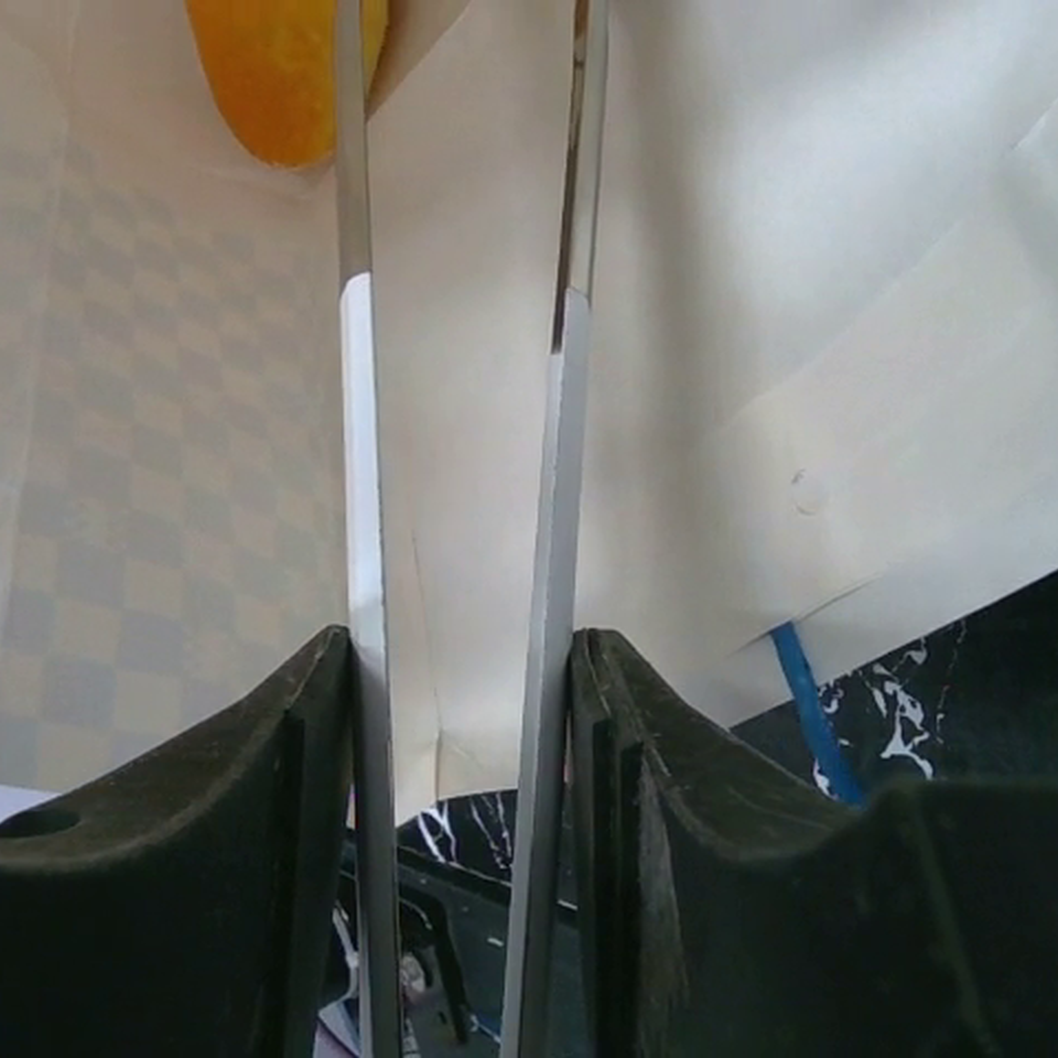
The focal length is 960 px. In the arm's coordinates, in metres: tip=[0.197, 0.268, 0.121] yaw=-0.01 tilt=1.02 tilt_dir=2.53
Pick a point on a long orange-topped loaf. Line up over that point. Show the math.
Long orange-topped loaf: pixel (294, 137)
Going straight down, the gripper lands at: (864, 510)
Offset right in the image: about -0.217 m
Offset up in the image: about 0.079 m
Image right, in the arm's axes = (cos(yaw), sin(yaw)) = (cos(-0.01), sin(-0.01)) = (1.000, -0.010)
Image up, in the arm's axes = (-sin(yaw), cos(yaw)) = (0.010, 1.000)
Move = offset right * image right + offset up * image up = -0.217 * (1.000, -0.010) + 0.079 * (0.010, 1.000) = (-0.216, 0.081) m
New position = tip + move = (0.197, 0.268) + (-0.216, 0.081) = (-0.019, 0.349) m
Distance to move = sqrt((-0.216)^2 + 0.081^2) = 0.231 m
Lined up before moving (within 0.02 m)? 0.231 >= 0.02, so no
